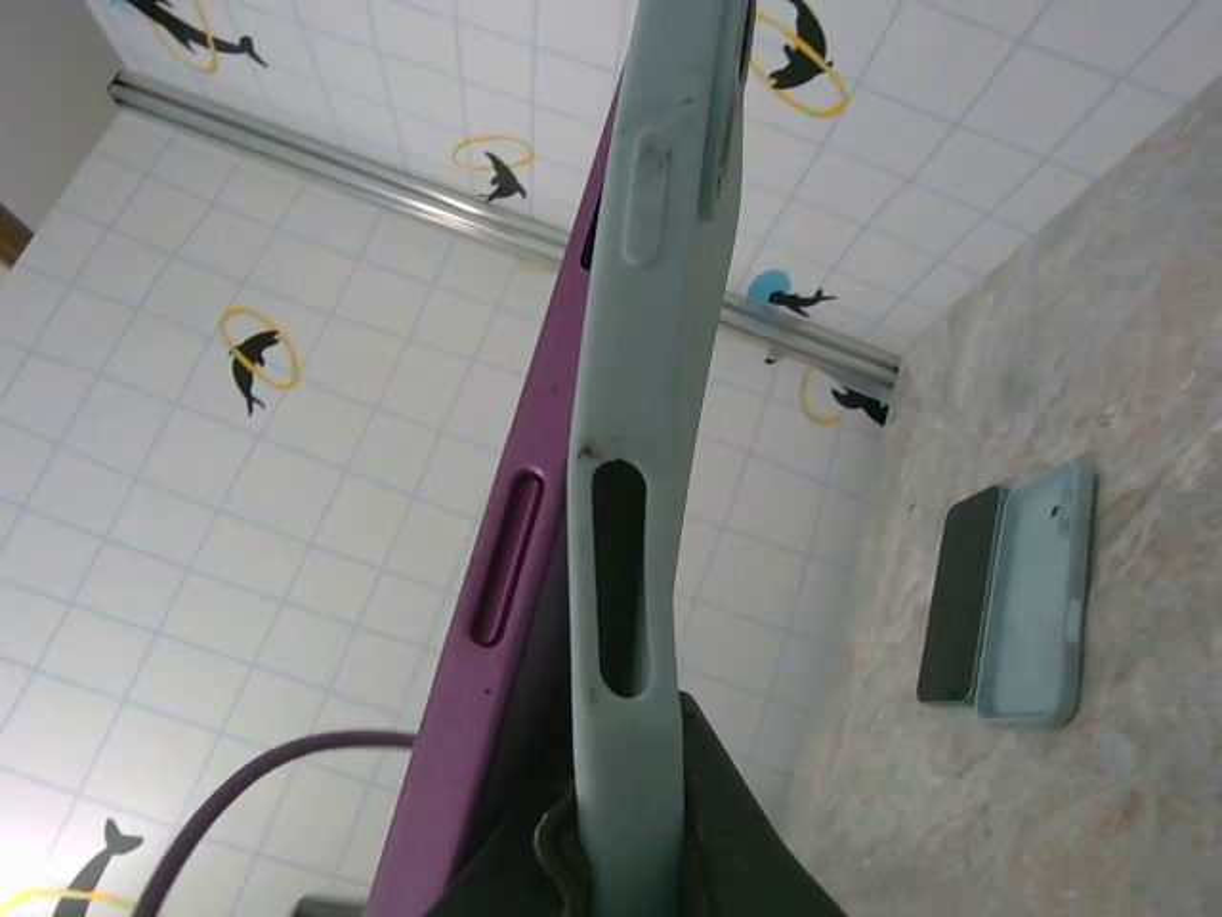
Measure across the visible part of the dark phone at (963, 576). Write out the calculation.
Physical size ≈ 14.4 cm
Endpoints: (943, 701), (977, 494)
Size in pixels = √((977 - 943)² + (701 - 494)²) = 210 px
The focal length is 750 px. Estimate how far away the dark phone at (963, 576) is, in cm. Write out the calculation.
Depth = focal length · physical size / size in pixels = 750 · 14.4 / 210 = 51.4 cm
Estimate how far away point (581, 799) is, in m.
0.065
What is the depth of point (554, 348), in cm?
8.0
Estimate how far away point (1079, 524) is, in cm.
40.1
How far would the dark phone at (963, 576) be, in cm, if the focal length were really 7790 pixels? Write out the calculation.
Depth = focal length · physical size / size in pixels = 7790 · 14.4 / 210 = 534.2 cm
